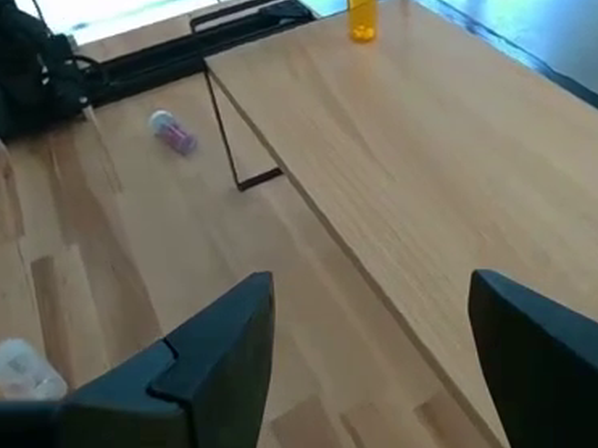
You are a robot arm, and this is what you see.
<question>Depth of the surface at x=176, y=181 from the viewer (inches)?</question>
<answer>roughly 21.7 inches</answer>
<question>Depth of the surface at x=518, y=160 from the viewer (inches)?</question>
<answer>roughly 12.0 inches</answer>
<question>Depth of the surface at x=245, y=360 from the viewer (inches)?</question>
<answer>roughly 3.2 inches</answer>
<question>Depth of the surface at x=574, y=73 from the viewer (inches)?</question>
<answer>roughly 79.1 inches</answer>
